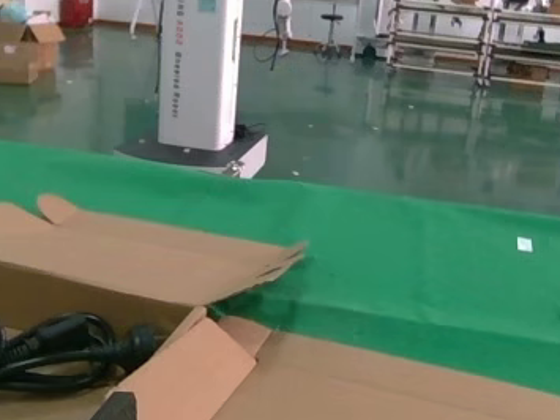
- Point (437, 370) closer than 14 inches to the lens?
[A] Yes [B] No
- B
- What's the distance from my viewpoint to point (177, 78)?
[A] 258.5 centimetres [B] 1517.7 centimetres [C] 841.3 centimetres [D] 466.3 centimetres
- A
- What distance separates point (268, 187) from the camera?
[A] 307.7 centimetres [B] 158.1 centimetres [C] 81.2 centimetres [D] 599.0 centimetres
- C
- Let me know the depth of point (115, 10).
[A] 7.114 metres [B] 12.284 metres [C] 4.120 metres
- A
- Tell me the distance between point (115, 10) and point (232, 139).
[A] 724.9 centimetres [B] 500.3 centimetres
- B
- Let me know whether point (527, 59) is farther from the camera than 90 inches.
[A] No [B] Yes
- B
